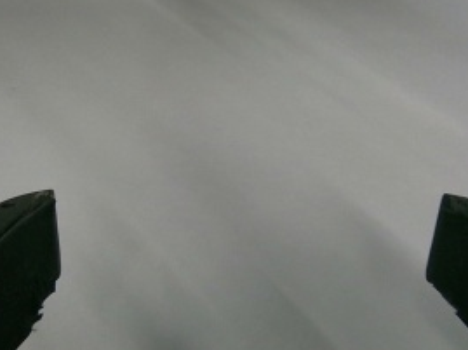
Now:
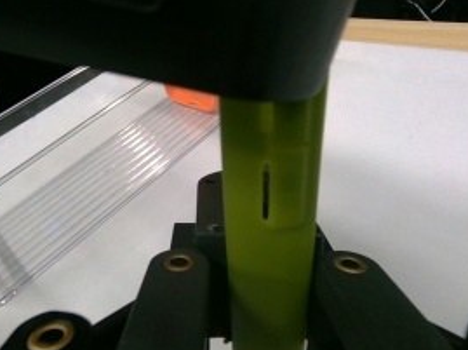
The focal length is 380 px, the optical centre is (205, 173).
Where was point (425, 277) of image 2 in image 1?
[271, 7]
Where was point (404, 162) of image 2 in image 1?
out of view
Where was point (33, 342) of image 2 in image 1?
on the gripper
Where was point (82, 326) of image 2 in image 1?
on the gripper
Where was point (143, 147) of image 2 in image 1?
out of view
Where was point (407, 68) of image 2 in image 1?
out of view
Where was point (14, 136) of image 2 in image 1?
out of view
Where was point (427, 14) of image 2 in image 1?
out of view
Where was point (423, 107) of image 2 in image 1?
out of view
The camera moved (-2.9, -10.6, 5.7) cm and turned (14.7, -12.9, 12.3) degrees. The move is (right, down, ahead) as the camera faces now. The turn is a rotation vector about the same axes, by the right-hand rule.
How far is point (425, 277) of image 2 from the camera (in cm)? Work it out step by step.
Match in image 1: (271, 7)
Lens distortion: small
Corrected for the turn = (271, 7) rotated by (-14.7, 12.9, -12.3) degrees = (328, 89)
Shift in y = 89 - 277 = -188 px
Pixels from centre = 89 - 173 = -84 px
Depth = (focal length * move down - pixels from centre * move ahead) / shift = (380 * (-10.6) - (-84) * 5.7) / (-188) = (-4028 - (-478.8)) / (-188) = -3549.2 / (-188) = 18.9 cm
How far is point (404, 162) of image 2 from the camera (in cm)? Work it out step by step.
Match in image 1: out of view, so can't triangulate
Depth by eye ~ 24.3 cm
